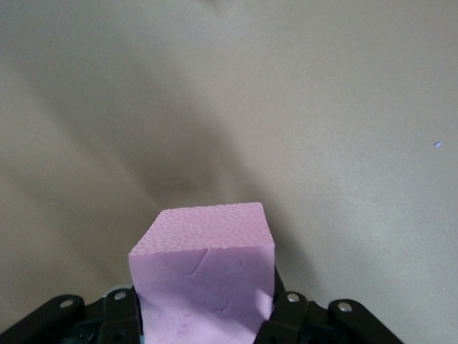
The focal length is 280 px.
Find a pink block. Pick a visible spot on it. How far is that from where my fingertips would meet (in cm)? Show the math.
Where the fingertips would meet: at (213, 280), depth ≈ 16.4 cm
Pink block: at (202, 264), depth ≈ 11.0 cm
Ahead = object depth − fingertip depth = 11.0 − 16.4 = -5.4 cm
Right of the fingertips ≈ -0.1 cm
Down from the fingertips ≈ -2.7 cm
Distance = √(ahead² + right² + down²) = √((-5.4)² + (-0.1)² + (-2.7)²) = 6.0 cm
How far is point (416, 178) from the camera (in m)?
0.257
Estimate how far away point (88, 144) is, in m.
0.269
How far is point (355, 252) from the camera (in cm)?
28.1
